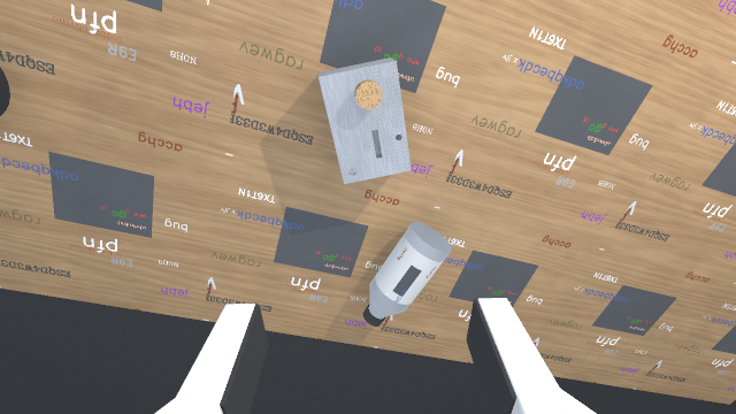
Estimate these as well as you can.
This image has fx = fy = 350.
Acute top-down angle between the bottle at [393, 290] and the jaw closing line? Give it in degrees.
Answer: About 60°
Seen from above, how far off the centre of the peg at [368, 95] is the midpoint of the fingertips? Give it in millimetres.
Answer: About 39 millimeters
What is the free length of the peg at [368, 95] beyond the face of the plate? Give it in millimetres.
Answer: About 12 millimeters
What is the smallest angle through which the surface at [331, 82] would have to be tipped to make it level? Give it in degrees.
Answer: About 1°
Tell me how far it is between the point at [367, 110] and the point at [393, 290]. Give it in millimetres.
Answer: About 222 millimeters
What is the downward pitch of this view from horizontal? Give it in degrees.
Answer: About 63°
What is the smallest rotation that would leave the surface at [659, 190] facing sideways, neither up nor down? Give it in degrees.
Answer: About 90°
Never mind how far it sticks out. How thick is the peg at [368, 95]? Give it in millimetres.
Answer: About 26 millimeters
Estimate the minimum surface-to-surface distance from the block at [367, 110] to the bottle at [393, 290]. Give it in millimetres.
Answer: About 80 millimeters
